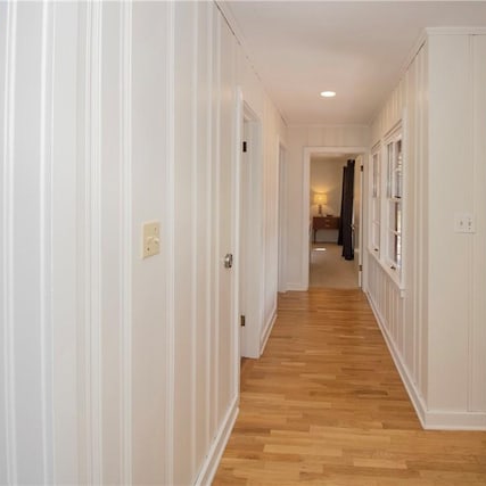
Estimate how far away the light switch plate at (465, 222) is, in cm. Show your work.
Opposite edges: (455, 223), (475, 223)
Actual size ≈ 12.0 cm
Size in the image = 475 − 455 = 20 px
Focal length ≈ 440 px
Distance from the camera = focal length × actual size / size in the image = 440 × 12.0 / 20 = 264.0 cm
